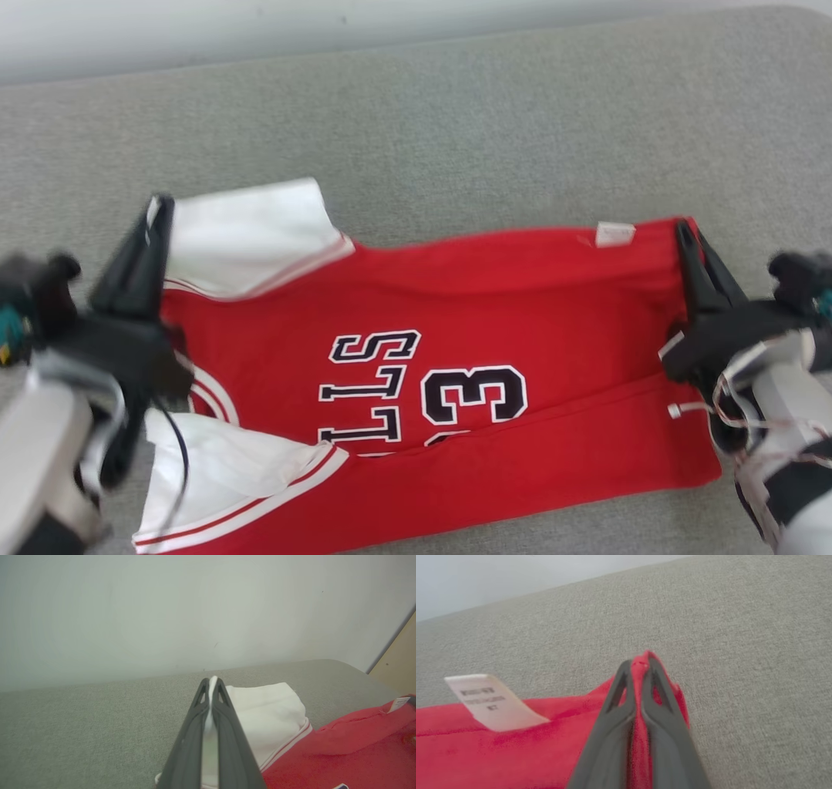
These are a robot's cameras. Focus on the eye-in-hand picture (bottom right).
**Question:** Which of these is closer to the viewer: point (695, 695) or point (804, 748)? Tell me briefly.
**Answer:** Point (804, 748) sits closer.

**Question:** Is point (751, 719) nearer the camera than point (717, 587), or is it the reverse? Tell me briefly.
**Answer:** Point (751, 719).

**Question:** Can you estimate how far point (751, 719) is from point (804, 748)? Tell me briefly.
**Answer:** Around 1.0in, point to point.

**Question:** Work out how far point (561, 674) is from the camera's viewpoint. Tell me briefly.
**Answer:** Approximately 8.1in.

